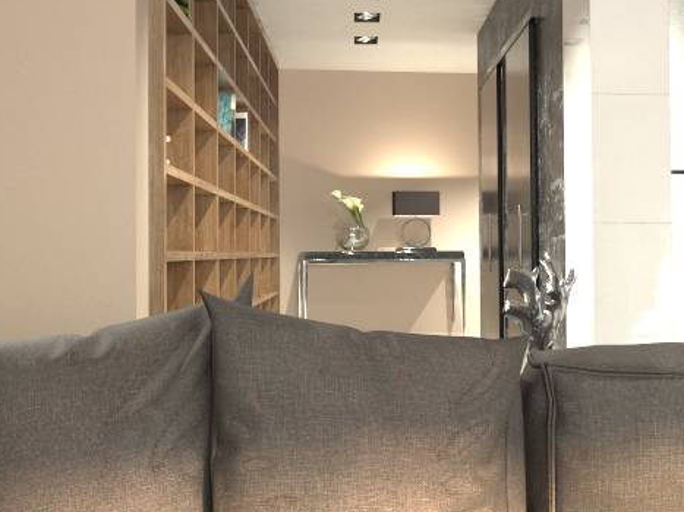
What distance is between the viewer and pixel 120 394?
1.76 metres

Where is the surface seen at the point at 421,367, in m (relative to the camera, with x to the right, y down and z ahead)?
(0.11, 0.15, 1.77)

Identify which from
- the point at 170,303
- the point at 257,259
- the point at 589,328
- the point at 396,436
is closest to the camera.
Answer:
the point at 396,436

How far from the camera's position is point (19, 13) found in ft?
14.1

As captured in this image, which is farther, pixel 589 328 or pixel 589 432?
pixel 589 328

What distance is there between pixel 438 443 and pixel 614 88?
11.5ft

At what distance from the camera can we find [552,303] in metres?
2.64

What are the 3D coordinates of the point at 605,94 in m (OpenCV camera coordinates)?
(1.03, -0.64, 4.97)

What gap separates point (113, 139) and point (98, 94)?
156 mm

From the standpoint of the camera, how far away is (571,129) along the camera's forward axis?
5.40 metres

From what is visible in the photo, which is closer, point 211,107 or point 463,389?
point 463,389

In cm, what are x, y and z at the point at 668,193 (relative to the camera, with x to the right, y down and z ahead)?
(129, -25, 501)

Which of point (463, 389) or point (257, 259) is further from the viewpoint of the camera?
point (257, 259)

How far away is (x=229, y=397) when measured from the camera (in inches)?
66.9

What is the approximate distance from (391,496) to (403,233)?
973cm

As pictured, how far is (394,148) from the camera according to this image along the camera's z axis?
11644 millimetres

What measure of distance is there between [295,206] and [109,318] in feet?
23.8

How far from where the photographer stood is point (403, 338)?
1.81m

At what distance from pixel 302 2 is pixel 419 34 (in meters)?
1.48

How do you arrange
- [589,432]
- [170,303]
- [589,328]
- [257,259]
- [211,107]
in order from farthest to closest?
1. [257,259]
2. [211,107]
3. [170,303]
4. [589,328]
5. [589,432]

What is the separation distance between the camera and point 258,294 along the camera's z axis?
920 cm

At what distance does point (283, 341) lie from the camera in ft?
5.65

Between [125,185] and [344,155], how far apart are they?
7353 mm
